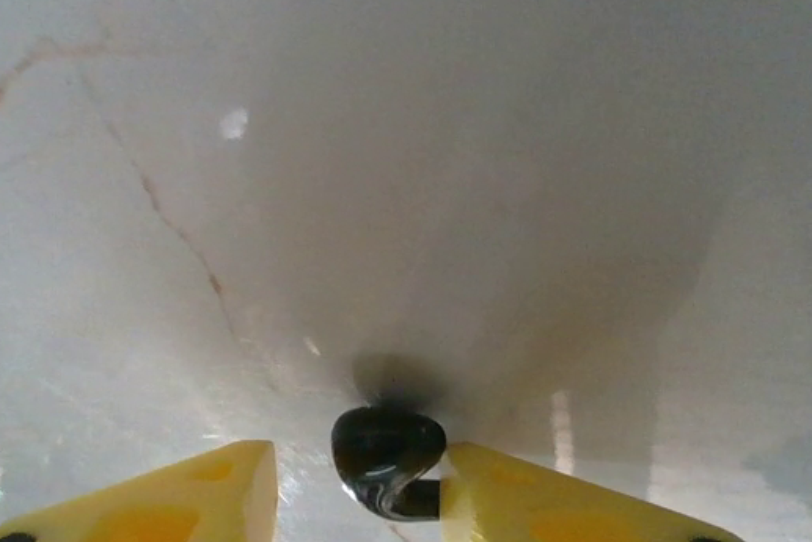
Operator: Need to align with the black earbud seen at (x=390, y=453): what's my horizontal and vertical correction in centimeters? Round it. Leave out the unit. Use signs: + is right and up.
Robot: (+0, +1)
Operator: From this vantage point, how far off is the black earbud seen at (x=390, y=453) in centimeters? Round it. Leave out the unit.
Robot: 8
